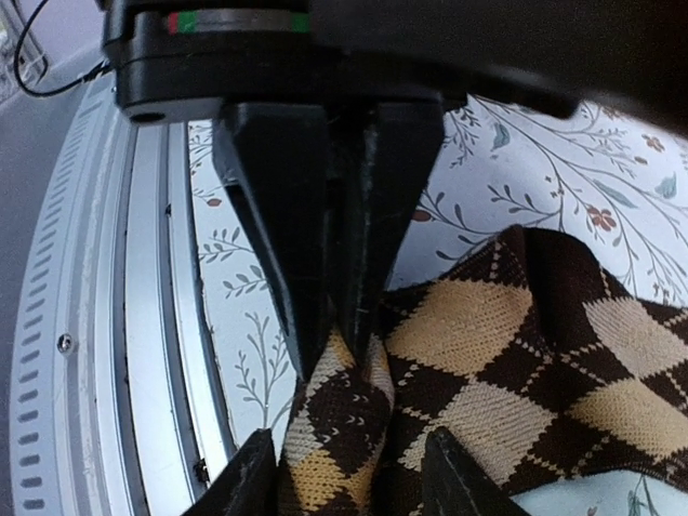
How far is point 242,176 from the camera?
0.070m

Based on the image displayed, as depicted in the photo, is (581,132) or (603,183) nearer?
(603,183)

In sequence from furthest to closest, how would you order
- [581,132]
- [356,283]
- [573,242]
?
[581,132] > [573,242] > [356,283]

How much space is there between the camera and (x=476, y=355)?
10.3 centimetres

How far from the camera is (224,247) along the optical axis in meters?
0.165

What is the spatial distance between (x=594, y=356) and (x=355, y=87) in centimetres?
10.6

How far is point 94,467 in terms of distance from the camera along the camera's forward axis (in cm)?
11.0

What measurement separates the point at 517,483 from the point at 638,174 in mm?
175

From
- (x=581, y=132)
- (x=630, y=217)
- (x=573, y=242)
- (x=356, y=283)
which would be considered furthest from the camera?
(x=581, y=132)

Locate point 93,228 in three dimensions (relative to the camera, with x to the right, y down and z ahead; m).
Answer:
(-0.150, -0.017, 0.186)

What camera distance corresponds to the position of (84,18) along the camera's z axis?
0.429 meters

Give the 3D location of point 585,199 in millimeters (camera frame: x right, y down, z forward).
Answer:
(119, -29, 153)

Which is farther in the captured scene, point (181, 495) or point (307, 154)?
point (181, 495)

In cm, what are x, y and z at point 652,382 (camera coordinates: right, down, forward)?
(10.5, 4.3, 9.0)

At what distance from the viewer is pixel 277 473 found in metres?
0.084

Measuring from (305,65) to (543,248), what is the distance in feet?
0.337

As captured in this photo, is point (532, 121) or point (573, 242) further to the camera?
point (532, 121)

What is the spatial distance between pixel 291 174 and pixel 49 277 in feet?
0.634

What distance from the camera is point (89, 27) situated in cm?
44.5

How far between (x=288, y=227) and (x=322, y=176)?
1.3cm

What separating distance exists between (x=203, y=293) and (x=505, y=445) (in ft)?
0.428

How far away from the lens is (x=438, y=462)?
79mm

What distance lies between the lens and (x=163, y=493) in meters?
0.106
